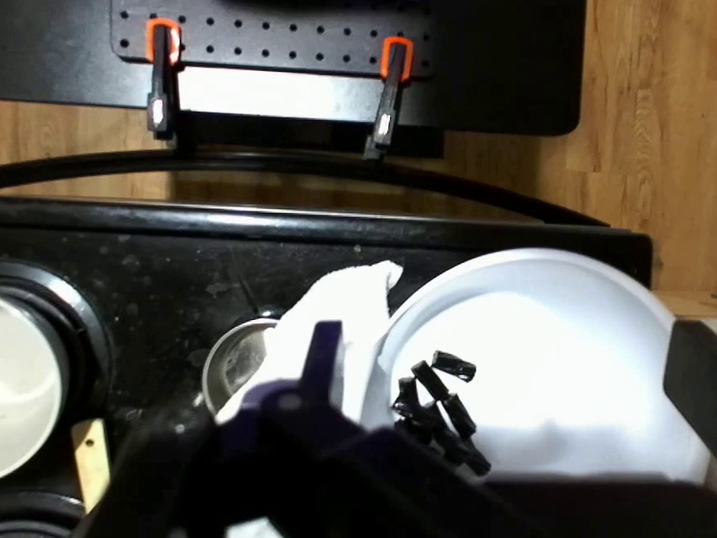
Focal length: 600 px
### Which one is less deep in the scene, the surface at (125, 535) or the surface at (306, 132)?
the surface at (125, 535)

### What distance separates the surface at (410, 455) from the camera?
92 mm

### In three-dimensional space, how far apart are the surface at (686, 220) and the surface at (166, 91)?
1546 mm

### How far is the surface at (166, 91) from me, looking through this camera?
560 mm

### Which of the surface at (24, 310) or the surface at (686, 220) is the shorter distance from the camera?
the surface at (24, 310)

### What's the z-distance of the surface at (289, 156) from the camera?
631 mm

